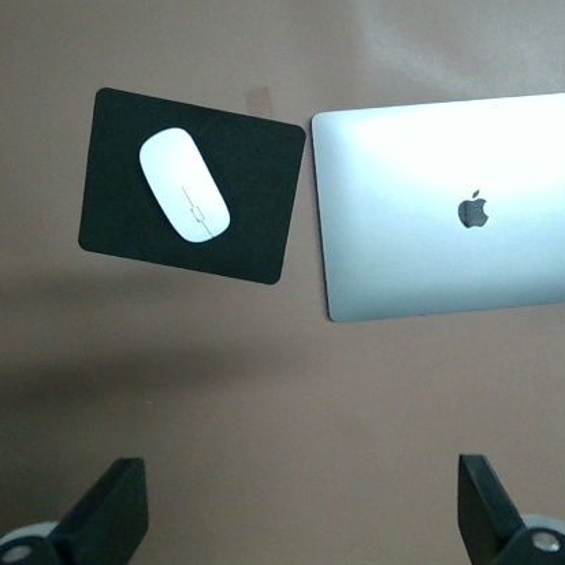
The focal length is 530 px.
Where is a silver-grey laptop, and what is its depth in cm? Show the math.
Location: (480, 203)
Opposite edges: (463, 102), (481, 308)
Size in the image = sqrt((481 - 463)**2 + (308 - 102)**2) = 207 px
Physical size ~ 20.8 cm
Distance from the camera = focal length * physical size / size in the image = 530 * 20.8 / 207 = 53.3 cm
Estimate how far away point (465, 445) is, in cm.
58.4
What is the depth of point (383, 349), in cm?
56.2
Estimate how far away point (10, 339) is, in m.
0.55
